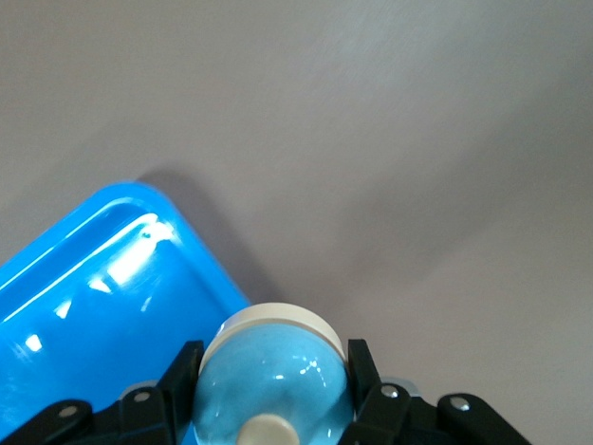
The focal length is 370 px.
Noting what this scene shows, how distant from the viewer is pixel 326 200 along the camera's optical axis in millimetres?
276

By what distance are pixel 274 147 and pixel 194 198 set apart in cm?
7.1

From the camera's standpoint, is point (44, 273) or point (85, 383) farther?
point (85, 383)

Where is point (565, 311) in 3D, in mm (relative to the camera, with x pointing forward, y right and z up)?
(284, 211, -70)

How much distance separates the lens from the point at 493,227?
276mm

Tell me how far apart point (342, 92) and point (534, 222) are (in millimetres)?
176

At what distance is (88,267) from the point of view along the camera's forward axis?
28.1 cm

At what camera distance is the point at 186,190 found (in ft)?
0.909

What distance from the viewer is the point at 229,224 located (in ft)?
0.918

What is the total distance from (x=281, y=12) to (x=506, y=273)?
0.257 metres

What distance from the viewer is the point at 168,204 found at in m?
0.247

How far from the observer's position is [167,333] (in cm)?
28.8

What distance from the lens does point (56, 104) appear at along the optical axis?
270 millimetres

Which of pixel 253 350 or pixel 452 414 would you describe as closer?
pixel 452 414

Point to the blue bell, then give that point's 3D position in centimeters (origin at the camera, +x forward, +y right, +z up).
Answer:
(274, 386), at (11.5, -0.7, -5.2)

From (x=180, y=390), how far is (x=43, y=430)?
0.039 metres

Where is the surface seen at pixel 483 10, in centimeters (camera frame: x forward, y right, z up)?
(25.6, 13.3, 15.0)

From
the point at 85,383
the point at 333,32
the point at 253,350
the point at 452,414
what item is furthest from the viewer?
the point at 85,383
